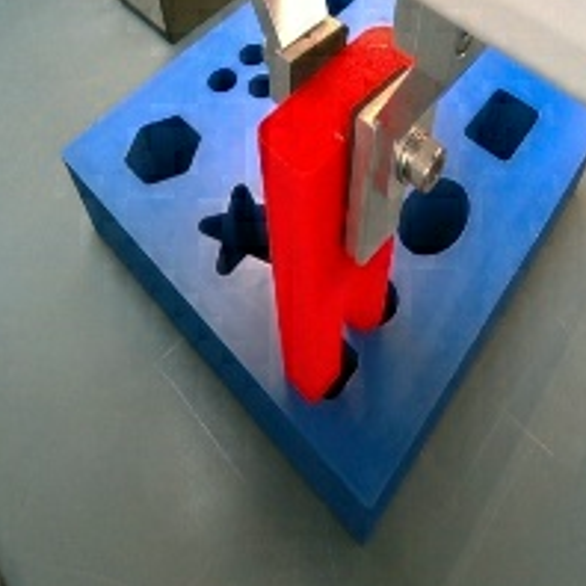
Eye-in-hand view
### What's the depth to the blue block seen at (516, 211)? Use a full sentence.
From the viewpoint of this photo, the blue block seen at (516, 211) is 23.5 cm away.

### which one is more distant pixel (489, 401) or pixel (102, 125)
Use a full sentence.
When pixel (489, 401) and pixel (102, 125) are compared by camera distance, the farther is pixel (102, 125).

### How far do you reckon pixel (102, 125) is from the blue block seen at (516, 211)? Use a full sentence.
As the crow flies, pixel (102, 125) to the blue block seen at (516, 211) is 23.9 cm.

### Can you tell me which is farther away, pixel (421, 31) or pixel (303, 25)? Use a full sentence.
Depth comparison of pixel (421, 31) and pixel (303, 25): the farther is pixel (303, 25).

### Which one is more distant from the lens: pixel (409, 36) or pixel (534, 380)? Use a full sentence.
Of pixel (409, 36) and pixel (534, 380), the more remote from the camera is pixel (534, 380).

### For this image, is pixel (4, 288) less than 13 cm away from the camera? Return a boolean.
False

